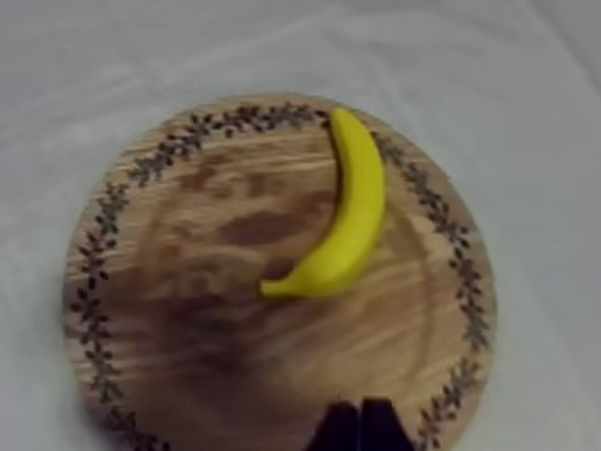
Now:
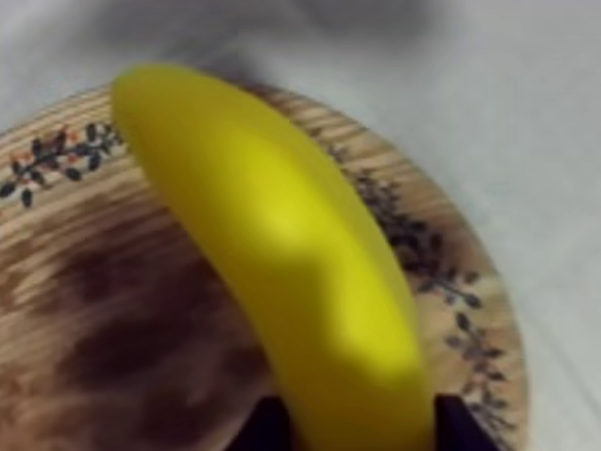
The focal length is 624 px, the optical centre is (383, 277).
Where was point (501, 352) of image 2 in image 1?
[479, 276]
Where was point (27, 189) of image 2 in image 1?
[230, 129]
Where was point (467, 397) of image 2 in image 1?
[458, 300]
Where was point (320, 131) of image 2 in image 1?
[389, 140]
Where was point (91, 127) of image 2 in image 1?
[273, 108]
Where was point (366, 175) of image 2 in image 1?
[411, 165]
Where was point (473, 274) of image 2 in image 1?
[465, 228]
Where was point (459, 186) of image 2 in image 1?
[460, 187]
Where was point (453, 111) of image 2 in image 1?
[459, 149]
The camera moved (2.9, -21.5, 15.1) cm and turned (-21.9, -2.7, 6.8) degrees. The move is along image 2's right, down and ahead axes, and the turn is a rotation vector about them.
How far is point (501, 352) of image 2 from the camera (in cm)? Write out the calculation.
Match in image 1: (479, 276)
Lens distortion: small
Without the rotation = (479, 276) rotated by (21.9, 2.7, -6.8) degrees = (503, 9)
Disparity in y = 9 - 352 = -343 px
Pixels from centre = 9 - 277 = -268 px
Depth = (focal length * move down - pixels from centre * move ahead) / disparity = (624 * (-21.5) - (-268) * 15.1) / (-343) = (-13416 - (-4046.8)) / (-343) = -9369.2 / (-343) = 27.3 cm
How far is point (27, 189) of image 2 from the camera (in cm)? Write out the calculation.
Match in image 1: (230, 129)
Lens distortion: too large to triangulate
Estimated depth ~ 21.8 cm
